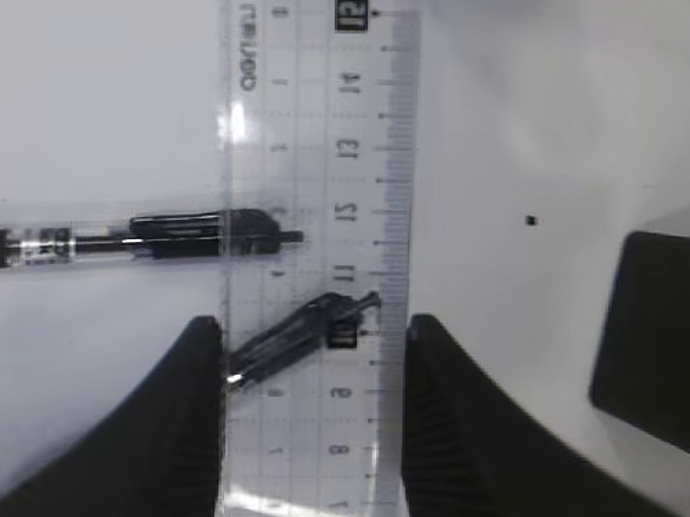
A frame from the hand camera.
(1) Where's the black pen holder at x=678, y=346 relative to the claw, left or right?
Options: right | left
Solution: right
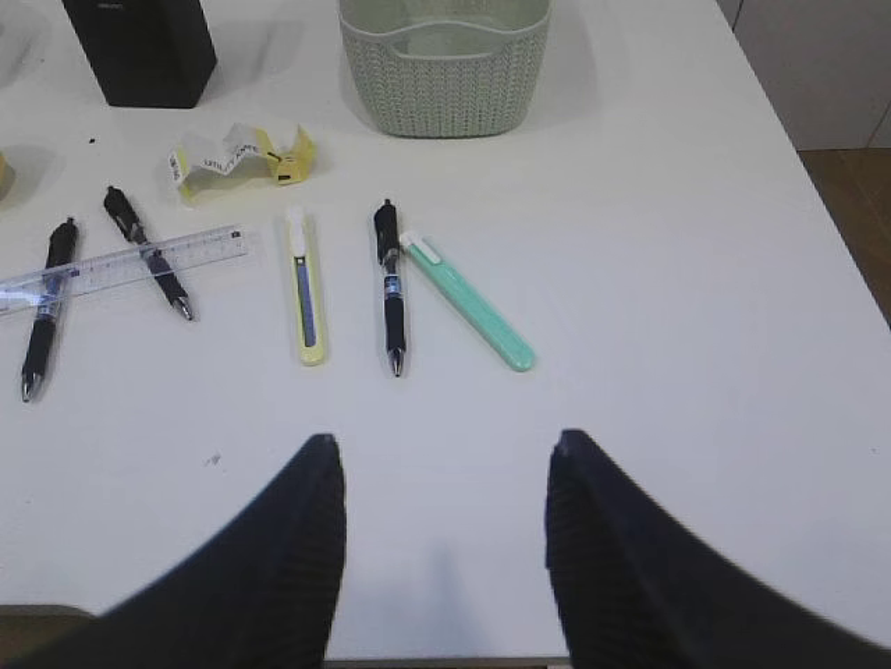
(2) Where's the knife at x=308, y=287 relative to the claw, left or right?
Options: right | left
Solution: left
